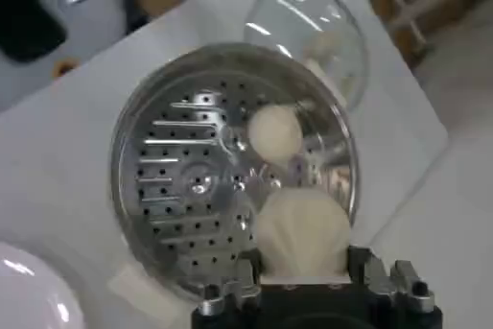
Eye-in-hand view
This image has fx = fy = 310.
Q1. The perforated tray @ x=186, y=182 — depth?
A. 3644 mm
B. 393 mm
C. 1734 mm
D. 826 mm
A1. B

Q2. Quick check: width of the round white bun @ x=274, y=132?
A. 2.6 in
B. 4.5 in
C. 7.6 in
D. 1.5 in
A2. A

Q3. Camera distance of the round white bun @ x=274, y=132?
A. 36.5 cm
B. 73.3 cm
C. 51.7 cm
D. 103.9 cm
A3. A

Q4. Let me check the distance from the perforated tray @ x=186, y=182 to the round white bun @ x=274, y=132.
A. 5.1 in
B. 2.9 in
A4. A

